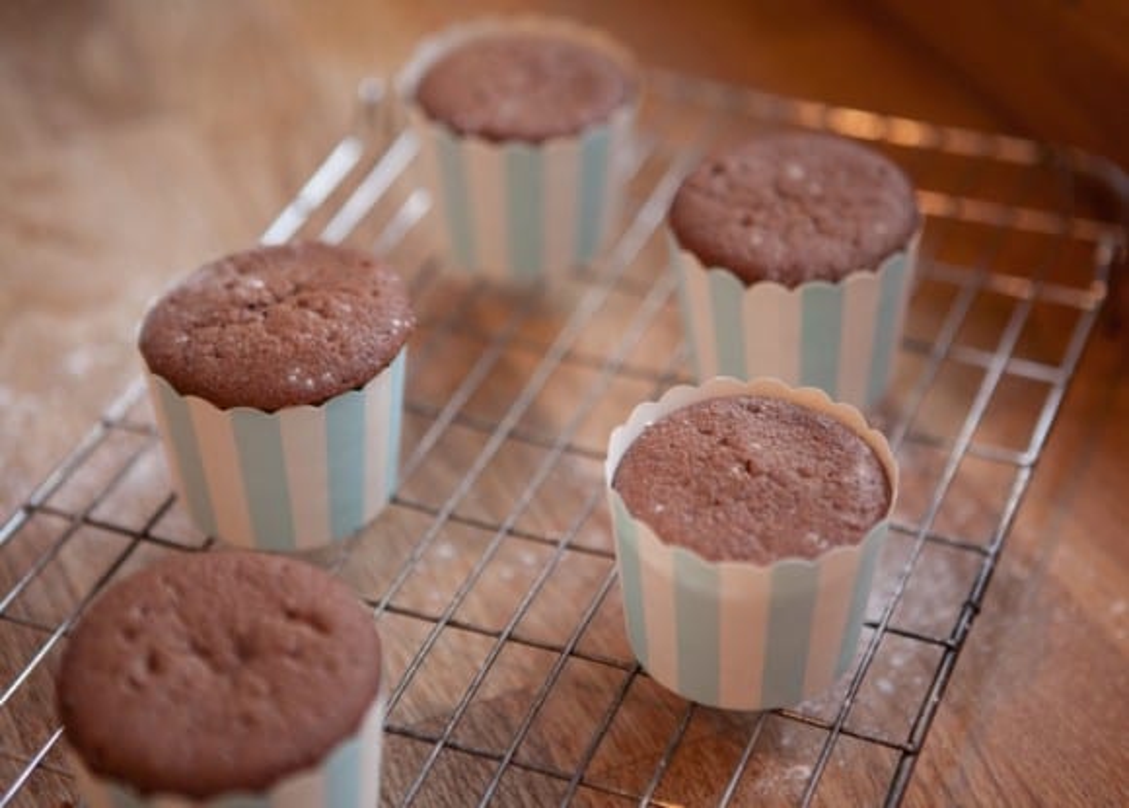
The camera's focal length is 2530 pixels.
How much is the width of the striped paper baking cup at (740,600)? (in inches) 2.8
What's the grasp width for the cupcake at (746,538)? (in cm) 5.8
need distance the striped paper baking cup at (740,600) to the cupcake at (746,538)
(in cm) 1.4
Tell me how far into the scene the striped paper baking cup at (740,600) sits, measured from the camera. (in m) 0.540
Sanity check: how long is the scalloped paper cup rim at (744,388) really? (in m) 0.066
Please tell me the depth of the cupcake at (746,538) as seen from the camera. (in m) 0.546
